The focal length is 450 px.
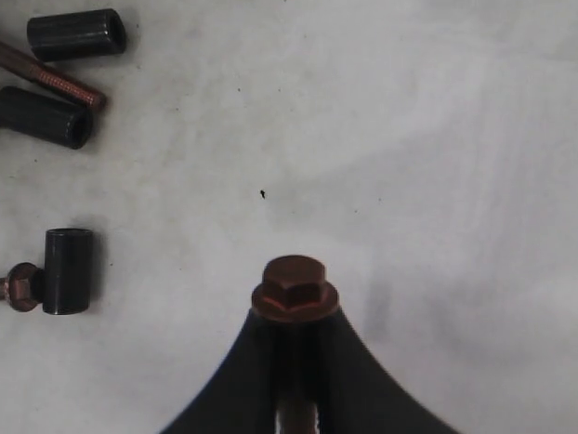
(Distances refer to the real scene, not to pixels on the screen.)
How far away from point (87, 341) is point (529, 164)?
0.199 metres

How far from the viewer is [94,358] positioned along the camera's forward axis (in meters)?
0.202

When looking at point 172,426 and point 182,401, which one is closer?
point 172,426

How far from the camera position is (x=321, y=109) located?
0.185m

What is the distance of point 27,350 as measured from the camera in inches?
8.00

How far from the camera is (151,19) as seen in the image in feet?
0.601

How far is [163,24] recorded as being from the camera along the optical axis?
0.602 feet

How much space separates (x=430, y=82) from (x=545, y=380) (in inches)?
5.18

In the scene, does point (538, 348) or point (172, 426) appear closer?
point (172, 426)

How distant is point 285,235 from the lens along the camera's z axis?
0.630ft

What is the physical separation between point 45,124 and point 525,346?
212mm

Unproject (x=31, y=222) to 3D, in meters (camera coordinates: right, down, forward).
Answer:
(-0.110, 0.002, 0.196)

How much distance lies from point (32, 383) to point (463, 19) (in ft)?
0.776

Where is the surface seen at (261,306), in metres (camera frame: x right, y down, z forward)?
(-0.006, 0.020, 0.103)

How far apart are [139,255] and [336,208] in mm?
86

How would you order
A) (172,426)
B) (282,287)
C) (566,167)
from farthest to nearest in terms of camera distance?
1. (566,167)
2. (282,287)
3. (172,426)

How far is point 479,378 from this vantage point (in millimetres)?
194

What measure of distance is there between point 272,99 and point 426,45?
0.065m

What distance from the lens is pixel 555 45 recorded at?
0.176 m

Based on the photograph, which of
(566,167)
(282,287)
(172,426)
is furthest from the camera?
(566,167)

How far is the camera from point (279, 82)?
18.4 centimetres

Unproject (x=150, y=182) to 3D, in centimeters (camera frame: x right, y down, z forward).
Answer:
(-5.8, -1.5, 19.2)

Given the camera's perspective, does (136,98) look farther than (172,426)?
Yes
